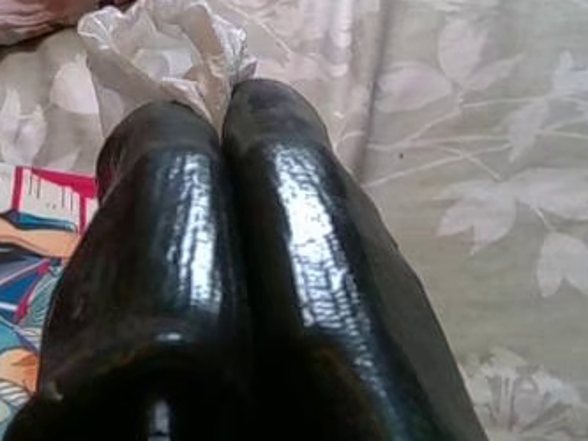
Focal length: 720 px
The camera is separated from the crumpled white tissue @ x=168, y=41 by 11.7 cm.
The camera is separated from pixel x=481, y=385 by 26.0 cm.
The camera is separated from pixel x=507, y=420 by 25.3 cm.
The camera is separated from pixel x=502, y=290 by 28.4 cm.
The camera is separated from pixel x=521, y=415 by 25.4 cm.
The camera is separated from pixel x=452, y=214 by 30.8 cm.
